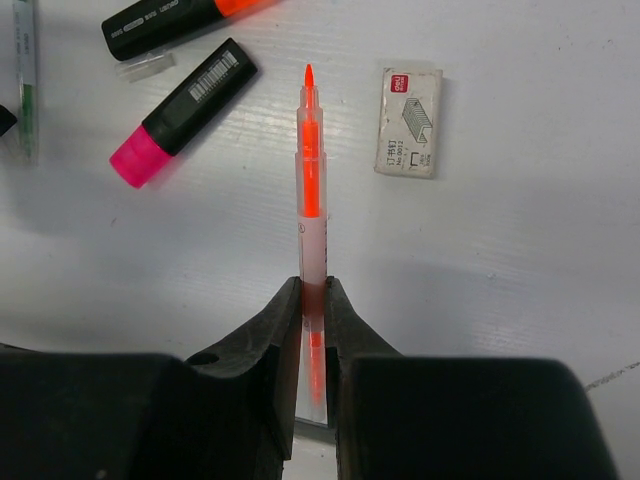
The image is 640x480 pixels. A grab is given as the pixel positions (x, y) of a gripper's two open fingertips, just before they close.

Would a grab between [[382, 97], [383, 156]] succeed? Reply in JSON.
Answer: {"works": false, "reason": "too_narrow"}

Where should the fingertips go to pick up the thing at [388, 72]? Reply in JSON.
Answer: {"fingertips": [[359, 123], [457, 128]]}

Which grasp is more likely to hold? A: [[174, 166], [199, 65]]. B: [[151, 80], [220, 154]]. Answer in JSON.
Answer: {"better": "B", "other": "too_narrow"}

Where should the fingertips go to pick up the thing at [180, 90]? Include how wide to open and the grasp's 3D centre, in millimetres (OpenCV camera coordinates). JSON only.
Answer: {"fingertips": [[159, 86], [212, 147]], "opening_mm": 48, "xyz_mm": [-85, -72, 234]}

